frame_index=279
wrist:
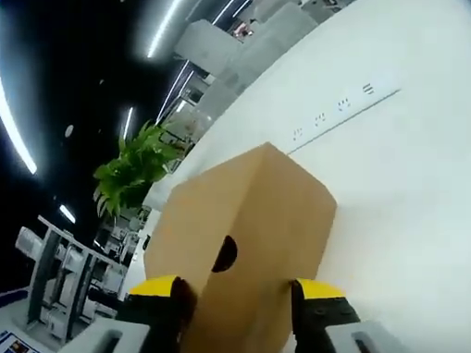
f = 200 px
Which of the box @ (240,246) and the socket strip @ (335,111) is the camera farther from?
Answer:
The socket strip
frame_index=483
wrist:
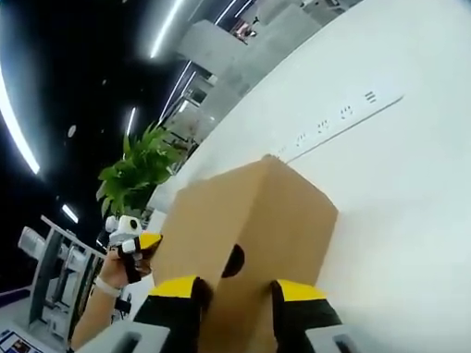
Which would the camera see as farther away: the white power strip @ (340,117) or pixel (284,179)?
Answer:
The white power strip @ (340,117)
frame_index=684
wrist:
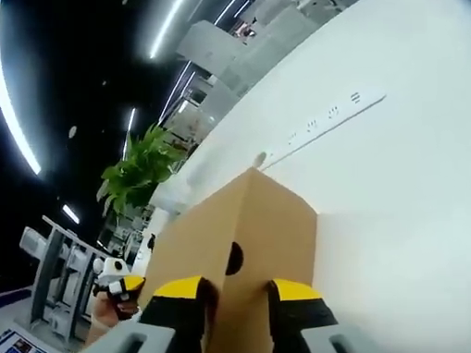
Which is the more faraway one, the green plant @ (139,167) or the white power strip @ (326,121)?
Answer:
The green plant
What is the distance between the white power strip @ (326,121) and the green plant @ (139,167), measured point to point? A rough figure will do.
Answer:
Approximately 0.6 m
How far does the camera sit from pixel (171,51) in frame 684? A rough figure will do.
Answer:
Approximately 4.4 m
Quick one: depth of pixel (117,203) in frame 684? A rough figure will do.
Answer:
Approximately 0.6 m
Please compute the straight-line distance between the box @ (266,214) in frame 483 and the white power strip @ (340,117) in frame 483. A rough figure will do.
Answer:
Approximately 0.2 m
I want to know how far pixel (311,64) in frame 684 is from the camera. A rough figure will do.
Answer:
Approximately 0.4 m
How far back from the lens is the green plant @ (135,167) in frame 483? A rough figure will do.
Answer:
Approximately 0.6 m
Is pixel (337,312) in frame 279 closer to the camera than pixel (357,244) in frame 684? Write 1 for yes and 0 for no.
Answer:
1
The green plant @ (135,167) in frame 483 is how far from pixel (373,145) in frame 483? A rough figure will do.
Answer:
Approximately 0.6 m
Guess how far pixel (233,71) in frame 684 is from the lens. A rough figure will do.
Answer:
Approximately 0.9 m
